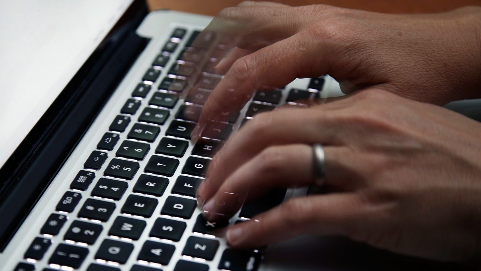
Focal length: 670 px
Next: overall length of the silver ring @ <319, 164>. No need to be exact.

About 0.02m.

distance from camera to the silver ring @ <319, 164>? No need to be exact.

About 0.28m.

